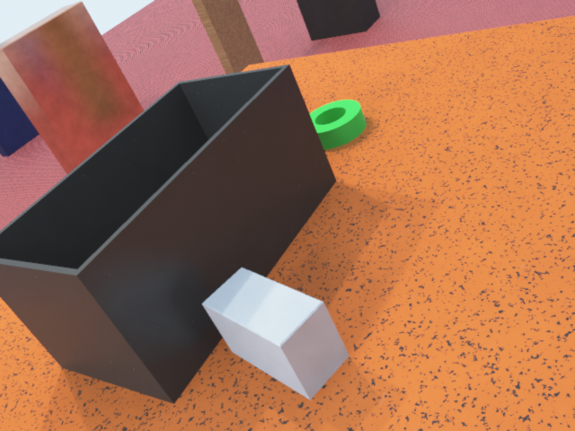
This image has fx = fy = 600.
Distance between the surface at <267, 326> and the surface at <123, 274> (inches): 3
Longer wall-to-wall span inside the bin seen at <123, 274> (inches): 9
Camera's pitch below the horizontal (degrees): 31
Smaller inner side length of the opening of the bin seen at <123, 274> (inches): 5
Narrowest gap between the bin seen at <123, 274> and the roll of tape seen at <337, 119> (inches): 2
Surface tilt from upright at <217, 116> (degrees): 0
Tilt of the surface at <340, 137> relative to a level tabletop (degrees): 90
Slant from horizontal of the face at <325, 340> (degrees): 90
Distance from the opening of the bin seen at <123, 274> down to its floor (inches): 4
